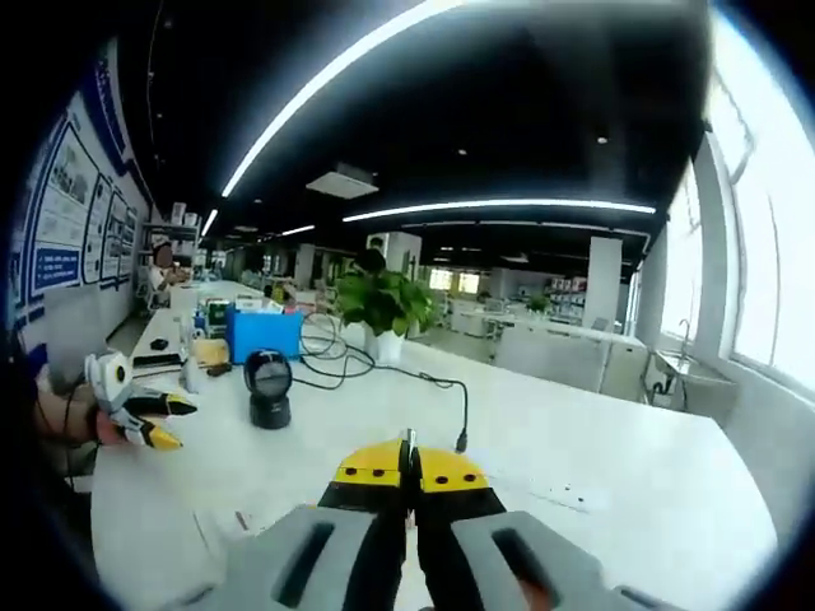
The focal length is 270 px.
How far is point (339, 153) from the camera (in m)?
3.029
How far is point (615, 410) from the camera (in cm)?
60.5
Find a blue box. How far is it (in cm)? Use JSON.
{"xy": [252, 331], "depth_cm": 63.5}
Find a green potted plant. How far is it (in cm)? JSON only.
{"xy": [380, 299], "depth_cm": 83.9}
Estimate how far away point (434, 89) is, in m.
1.753
